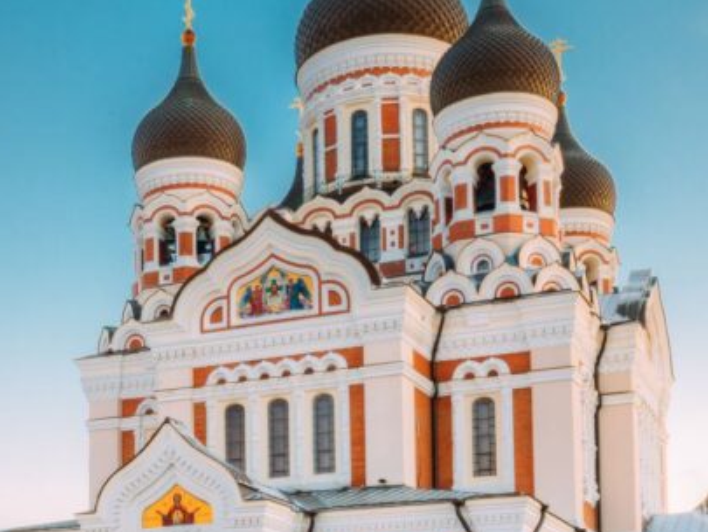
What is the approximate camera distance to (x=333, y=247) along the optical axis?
155 feet

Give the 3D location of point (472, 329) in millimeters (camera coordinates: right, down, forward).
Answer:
(3369, 1822, 47938)

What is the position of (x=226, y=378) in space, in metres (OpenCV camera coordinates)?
(-3.69, 3.26, 47.95)

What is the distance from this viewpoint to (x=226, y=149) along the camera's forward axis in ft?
181

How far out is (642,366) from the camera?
169 feet

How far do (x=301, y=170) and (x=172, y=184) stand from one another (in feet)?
19.0

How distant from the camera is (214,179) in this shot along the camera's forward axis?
5472 cm

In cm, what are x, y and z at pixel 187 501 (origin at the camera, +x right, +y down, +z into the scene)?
(-413, 585, 4117)

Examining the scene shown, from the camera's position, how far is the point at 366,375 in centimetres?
4605

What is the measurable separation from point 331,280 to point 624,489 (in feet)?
34.9

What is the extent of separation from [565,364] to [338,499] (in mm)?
7902

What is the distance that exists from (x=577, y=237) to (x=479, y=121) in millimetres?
12495

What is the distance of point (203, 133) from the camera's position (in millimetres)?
54614

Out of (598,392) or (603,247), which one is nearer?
(598,392)

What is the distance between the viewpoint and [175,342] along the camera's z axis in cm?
4861

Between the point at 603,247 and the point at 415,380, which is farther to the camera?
the point at 603,247

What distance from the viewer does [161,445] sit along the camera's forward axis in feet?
136

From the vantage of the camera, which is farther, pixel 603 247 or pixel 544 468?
pixel 603 247

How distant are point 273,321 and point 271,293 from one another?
91cm

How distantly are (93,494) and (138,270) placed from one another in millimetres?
7677

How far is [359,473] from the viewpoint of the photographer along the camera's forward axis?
45846 millimetres
